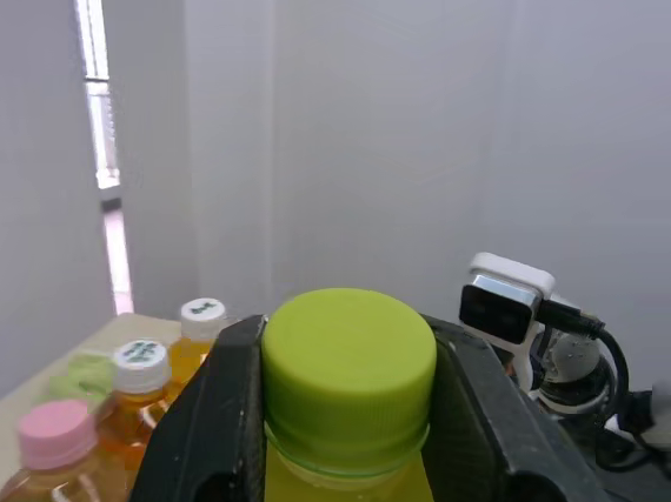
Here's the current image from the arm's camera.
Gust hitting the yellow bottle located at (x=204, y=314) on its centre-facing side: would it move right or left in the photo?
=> Left
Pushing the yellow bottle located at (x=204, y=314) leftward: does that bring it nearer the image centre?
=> No
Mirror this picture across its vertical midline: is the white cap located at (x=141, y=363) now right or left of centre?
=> Right
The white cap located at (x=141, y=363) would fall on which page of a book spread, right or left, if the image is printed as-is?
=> Left
